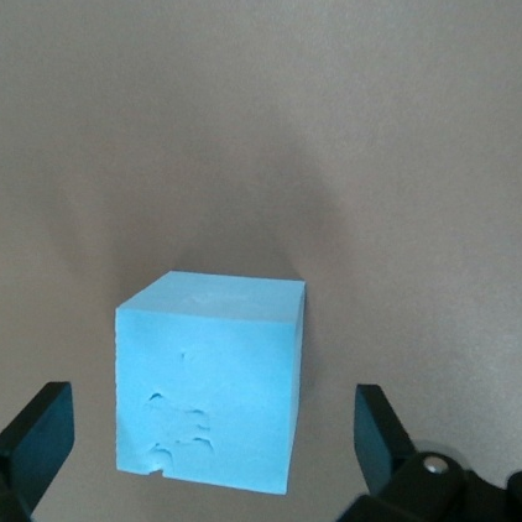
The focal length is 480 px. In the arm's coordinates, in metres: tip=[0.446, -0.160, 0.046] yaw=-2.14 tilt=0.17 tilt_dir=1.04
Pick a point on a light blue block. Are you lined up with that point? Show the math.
Light blue block: pixel (208, 343)
Where the gripper would land: (213, 411)
Gap right in the picture ≈ 0.001 m
Gap up in the picture ≈ 0.027 m
Picture right, in the arm's axes = (cos(yaw), sin(yaw)) = (cos(-2.14), sin(-2.14)) = (-0.539, -0.842)
Picture up, in the arm's axes = (-sin(yaw), cos(yaw)) = (0.842, -0.539)
Move = gap right × picture right + gap up × picture up = 0.001 × (-0.539, -0.842) + 0.027 × (0.842, -0.539) = (0.022, -0.015) m
New position = tip + move = (0.446, -0.160) + (0.022, -0.015) = (0.468, -0.175) m
Length of the move = √(0.022² + (-0.015)²) = 0.027 m
Lined up (within 0.02 m)? 0.027 ≥ 0.02, so no
